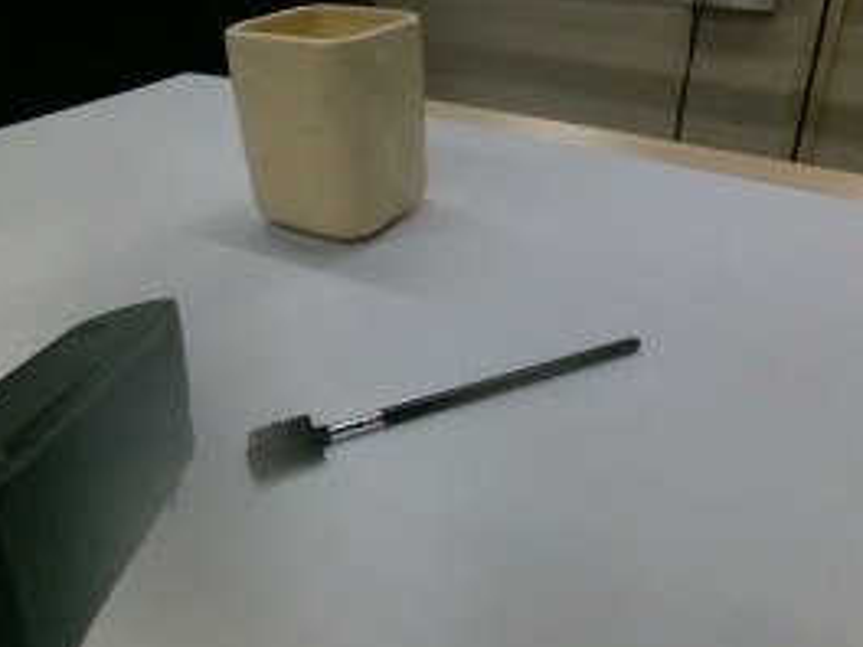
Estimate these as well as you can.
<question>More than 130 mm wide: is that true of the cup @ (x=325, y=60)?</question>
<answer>No.</answer>
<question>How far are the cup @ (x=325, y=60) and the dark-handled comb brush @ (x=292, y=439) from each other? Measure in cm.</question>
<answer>17.9 cm.</answer>
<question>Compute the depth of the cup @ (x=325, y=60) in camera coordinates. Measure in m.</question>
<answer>0.334 m.</answer>
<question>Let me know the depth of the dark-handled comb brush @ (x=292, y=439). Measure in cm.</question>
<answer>25.2 cm.</answer>
